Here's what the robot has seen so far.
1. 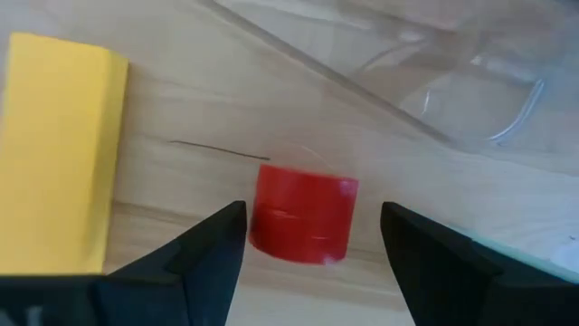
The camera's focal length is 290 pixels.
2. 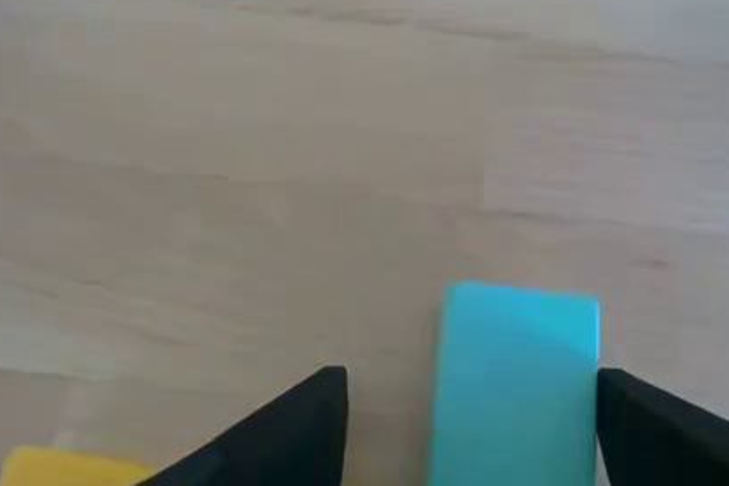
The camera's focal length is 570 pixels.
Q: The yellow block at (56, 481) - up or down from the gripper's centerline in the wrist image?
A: down
